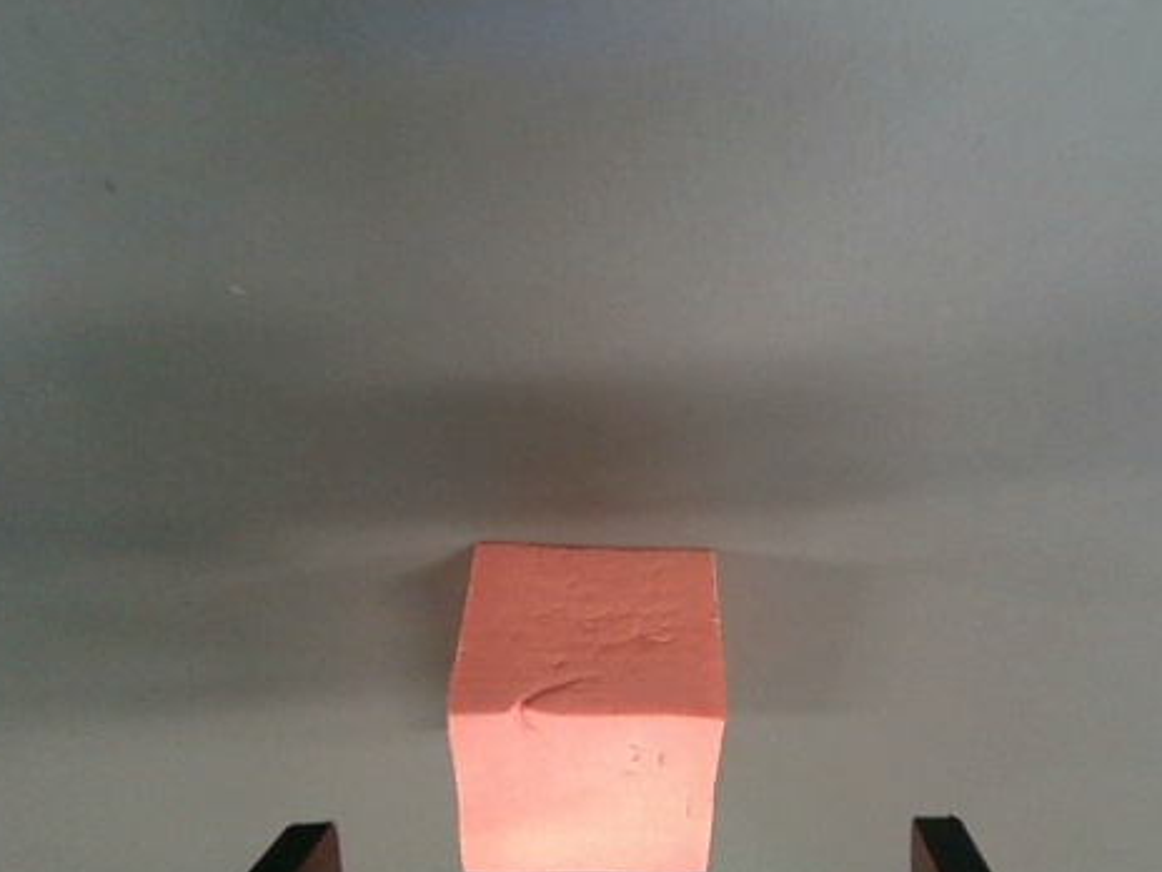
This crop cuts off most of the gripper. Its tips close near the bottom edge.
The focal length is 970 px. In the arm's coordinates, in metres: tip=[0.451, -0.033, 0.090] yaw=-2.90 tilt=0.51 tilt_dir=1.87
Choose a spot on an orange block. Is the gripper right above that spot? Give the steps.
Orange block: pixel (589, 670)
Spot straight below the gripper: (630, 480)
Error right in the image ≈ -0.011 m
Error up in the image ≈ -0.022 m
Image right, in the arm's axes = (cos(yaw), sin(yaw)) = (cos(-2.90), sin(-2.90)) = (-0.971, -0.239)
Image up, in the arm's axes = (-sin(yaw), cos(yaw)) = (0.239, -0.971)
Move = error right · image right + error up · image up = -0.011 · (-0.971, -0.239) + (-0.022) · (0.239, -0.971) = (0.005, 0.024) m
Target = tip + move = (0.451, -0.033) + (0.005, 0.024) = (0.456, -0.009) m
Length of the move = √(0.005² + 0.024²) = 0.025 m
Lined up (within 0.02 m)? 0.025 ≥ 0.02, so no
